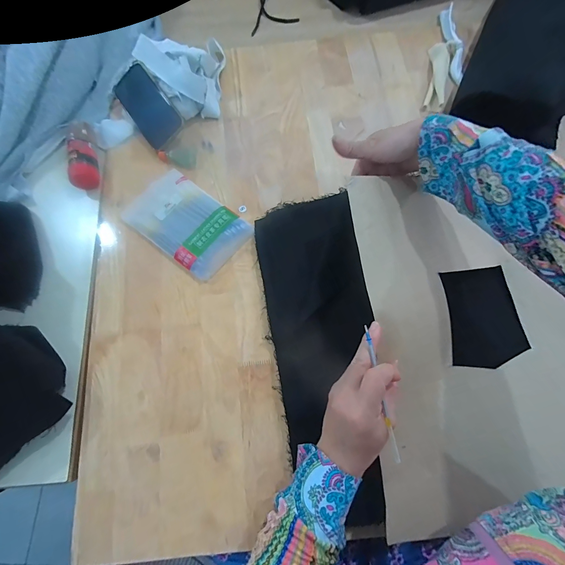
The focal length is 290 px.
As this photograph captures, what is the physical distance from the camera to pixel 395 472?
0.997 ft

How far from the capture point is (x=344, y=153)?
1.185 feet

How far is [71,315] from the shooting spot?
42.0cm

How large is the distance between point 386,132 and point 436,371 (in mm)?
280

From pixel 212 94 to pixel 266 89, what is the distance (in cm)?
9.9

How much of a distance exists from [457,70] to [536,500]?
2.093ft

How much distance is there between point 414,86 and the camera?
1.700 feet

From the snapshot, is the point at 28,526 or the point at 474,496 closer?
the point at 474,496

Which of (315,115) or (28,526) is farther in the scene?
(28,526)

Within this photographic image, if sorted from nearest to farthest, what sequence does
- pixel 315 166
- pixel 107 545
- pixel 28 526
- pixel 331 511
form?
pixel 331 511
pixel 107 545
pixel 315 166
pixel 28 526

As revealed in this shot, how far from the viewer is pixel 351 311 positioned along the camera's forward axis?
0.352 meters

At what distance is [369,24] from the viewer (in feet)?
1.920

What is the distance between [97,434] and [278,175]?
448 mm

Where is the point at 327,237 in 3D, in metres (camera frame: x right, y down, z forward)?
(0.062, -0.061, 0.396)

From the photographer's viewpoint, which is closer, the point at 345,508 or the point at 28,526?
the point at 345,508

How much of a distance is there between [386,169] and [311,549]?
0.429m

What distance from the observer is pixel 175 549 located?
335 millimetres

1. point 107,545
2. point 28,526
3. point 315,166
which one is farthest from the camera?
point 28,526

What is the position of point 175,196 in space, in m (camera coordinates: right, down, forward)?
(-0.167, -0.134, 0.455)

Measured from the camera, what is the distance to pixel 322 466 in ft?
0.945

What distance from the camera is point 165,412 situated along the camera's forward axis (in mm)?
378

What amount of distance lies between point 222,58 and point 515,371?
69.8 cm

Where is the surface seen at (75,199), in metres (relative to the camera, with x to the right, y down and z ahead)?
(-0.337, -0.134, 0.473)
